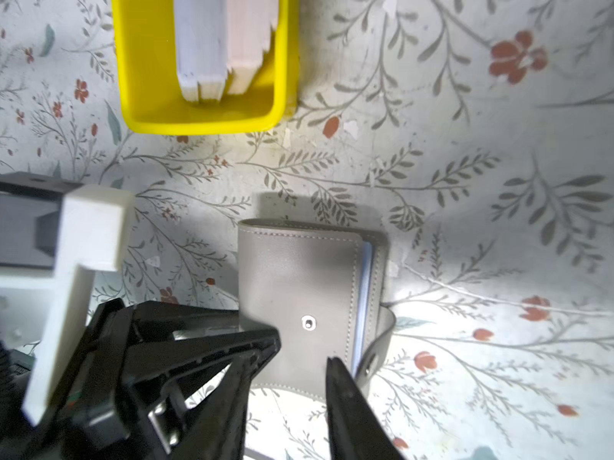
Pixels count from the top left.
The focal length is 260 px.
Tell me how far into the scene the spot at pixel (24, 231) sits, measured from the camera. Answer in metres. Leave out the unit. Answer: 0.088
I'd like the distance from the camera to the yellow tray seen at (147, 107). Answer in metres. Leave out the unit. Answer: 0.136
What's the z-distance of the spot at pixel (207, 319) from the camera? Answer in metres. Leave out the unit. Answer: 0.154
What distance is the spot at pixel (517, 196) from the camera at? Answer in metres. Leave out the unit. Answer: 0.123
